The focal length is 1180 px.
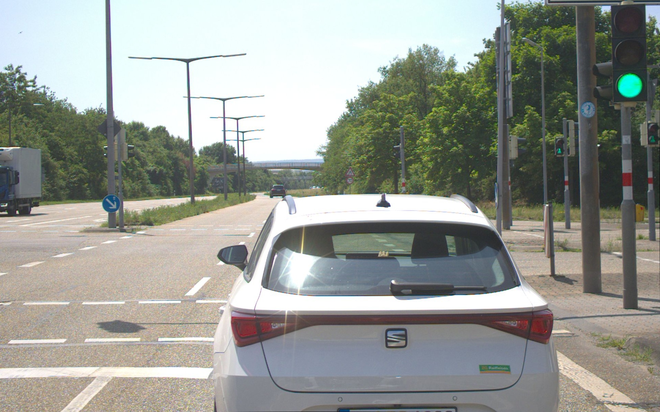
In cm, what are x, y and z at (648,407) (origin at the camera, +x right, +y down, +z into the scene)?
(219, 140, 806)

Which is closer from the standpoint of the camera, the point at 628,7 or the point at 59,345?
the point at 59,345

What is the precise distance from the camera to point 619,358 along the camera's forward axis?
33.7ft

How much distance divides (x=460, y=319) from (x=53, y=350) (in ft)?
21.8

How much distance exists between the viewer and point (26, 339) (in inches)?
454

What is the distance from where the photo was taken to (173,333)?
1195 centimetres

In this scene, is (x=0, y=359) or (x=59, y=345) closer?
(x=0, y=359)

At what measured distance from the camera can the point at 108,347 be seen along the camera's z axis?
1091 cm

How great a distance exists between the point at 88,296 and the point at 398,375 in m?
11.4

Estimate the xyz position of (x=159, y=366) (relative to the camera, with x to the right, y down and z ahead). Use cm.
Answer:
(-141, 137, 983)

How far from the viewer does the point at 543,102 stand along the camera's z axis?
60002 millimetres

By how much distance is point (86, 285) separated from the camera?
17670 millimetres

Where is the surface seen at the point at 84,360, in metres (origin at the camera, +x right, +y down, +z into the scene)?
(-2.08, 1.35, 10.10)

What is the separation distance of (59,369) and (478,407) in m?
5.52

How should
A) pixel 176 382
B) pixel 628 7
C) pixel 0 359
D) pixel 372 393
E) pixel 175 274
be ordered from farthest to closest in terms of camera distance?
pixel 175 274 → pixel 628 7 → pixel 0 359 → pixel 176 382 → pixel 372 393

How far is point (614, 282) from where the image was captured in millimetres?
16429

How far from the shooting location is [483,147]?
205ft

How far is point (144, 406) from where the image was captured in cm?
810

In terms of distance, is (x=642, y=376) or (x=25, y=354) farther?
(x=25, y=354)

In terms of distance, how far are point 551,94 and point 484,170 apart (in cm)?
860

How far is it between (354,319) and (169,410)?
132 inches

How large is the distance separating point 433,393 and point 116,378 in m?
4.85

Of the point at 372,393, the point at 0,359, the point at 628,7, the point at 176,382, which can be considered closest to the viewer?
the point at 372,393
